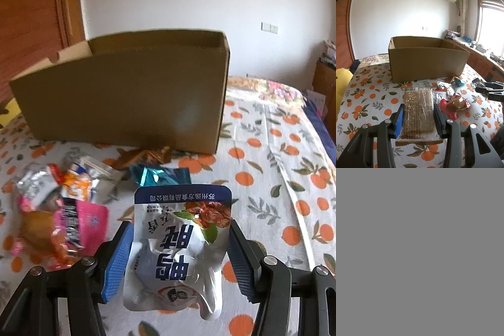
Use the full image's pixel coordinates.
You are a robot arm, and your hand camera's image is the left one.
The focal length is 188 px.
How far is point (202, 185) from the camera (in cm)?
12.3
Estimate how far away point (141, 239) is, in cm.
11.1
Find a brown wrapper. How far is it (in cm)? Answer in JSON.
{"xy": [147, 157], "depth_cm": 19.2}
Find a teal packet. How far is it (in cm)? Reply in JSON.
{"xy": [161, 175], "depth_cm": 17.5}
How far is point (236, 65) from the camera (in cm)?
160.3
